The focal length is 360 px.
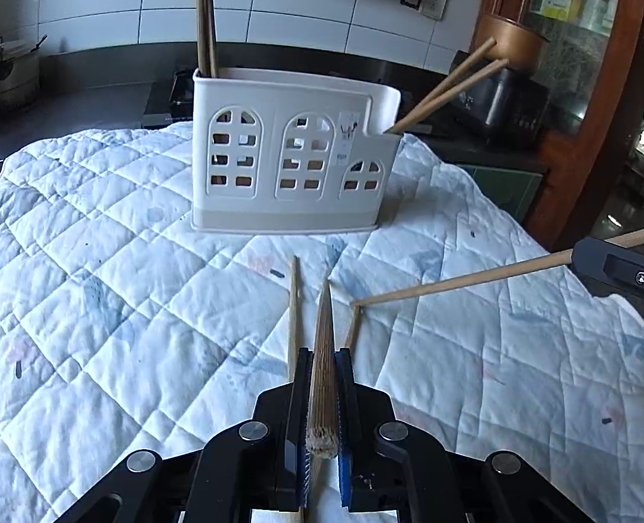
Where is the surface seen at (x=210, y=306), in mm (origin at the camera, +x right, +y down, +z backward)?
(-83, 33, -259)

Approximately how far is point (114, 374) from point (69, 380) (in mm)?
33

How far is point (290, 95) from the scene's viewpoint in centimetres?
26.6

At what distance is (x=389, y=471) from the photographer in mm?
71

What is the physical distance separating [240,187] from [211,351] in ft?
0.50

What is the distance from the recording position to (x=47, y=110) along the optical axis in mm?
637

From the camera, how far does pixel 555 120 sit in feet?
3.22

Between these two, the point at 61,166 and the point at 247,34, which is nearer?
the point at 61,166

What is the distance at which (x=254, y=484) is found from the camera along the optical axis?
0.225ft

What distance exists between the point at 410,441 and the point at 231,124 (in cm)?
26.7

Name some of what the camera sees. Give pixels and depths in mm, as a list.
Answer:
- chopsticks (293, 316): 261 mm
- soft quilted white cloth (85, 328): 217 mm
- caddy (292, 150): 299 mm

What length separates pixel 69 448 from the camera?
14.9 cm

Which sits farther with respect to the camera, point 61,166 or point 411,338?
point 61,166

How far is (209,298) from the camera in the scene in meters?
0.27

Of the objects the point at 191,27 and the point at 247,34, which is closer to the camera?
the point at 191,27

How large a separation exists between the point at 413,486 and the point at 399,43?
1.34 m

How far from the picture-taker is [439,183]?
1.723ft

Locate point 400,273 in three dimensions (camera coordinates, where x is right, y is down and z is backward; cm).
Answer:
(7.3, 1.1, -33.4)
